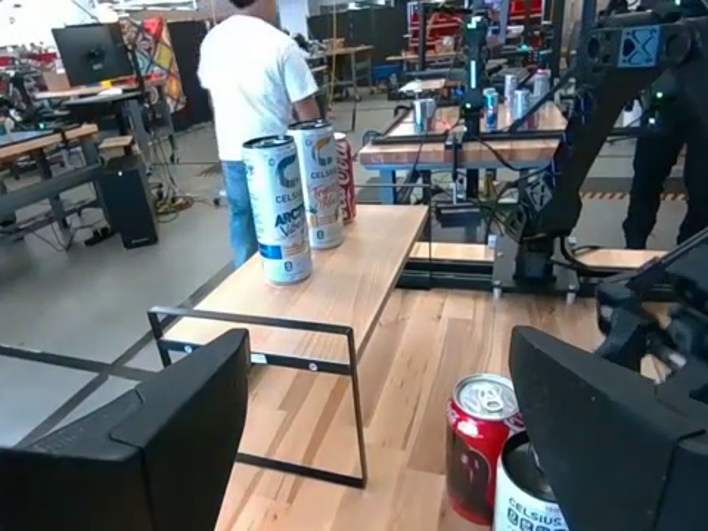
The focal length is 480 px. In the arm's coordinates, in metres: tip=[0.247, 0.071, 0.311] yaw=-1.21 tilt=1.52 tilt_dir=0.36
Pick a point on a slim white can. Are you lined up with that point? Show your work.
Slim white can: at (527, 506)
Spot straight below the gripper: below the picture
Gap right in the picture: about 0.078 m
Gap up in the picture: about 0.100 m
Picture right, in the arm's axes = (cos(yaw), sin(yaw)) = (cos(-1.21), sin(-1.21)) = (0.353, -0.936)
Picture up, in the arm's axes = (-sin(yaw), cos(yaw)) = (0.936, 0.353)
Move = gap right * picture right + gap up * picture up = 0.078 * (0.353, -0.936) + 0.100 * (0.936, 0.353) = (0.121, -0.038) m
Target = tip + move = (0.247, 0.071) + (0.121, -0.038) = (0.368, 0.033) m
Length of the move = sqrt(0.121^2 + (-0.038)^2) = 0.127 m
Lined up (within 0.02 m)? 0.127 >= 0.02, so no
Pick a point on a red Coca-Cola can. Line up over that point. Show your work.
Red Coca-Cola can: at (484, 419)
Spot straight below the gripper: below the picture
Gap right in the picture: about 0.083 m
Gap up in the picture: about 0.200 m
Picture right, in the arm's axes = (cos(yaw), sin(yaw)) = (cos(-1.21), sin(-1.21)) = (0.353, -0.936)
Picture up, in the arm's axes = (-sin(yaw), cos(yaw)) = (0.936, 0.353)
Move = gap right * picture right + gap up * picture up = 0.083 * (0.353, -0.936) + 0.200 * (0.936, 0.353) = (0.216, -0.007) m
Target = tip + move = (0.247, 0.071) + (0.216, -0.007) = (0.463, 0.064) m
Length of the move = sqrt(0.216^2 + (-0.007)^2) = 0.216 m
Lined up before the move (within 0.02 m)? 0.216 >= 0.02, so no
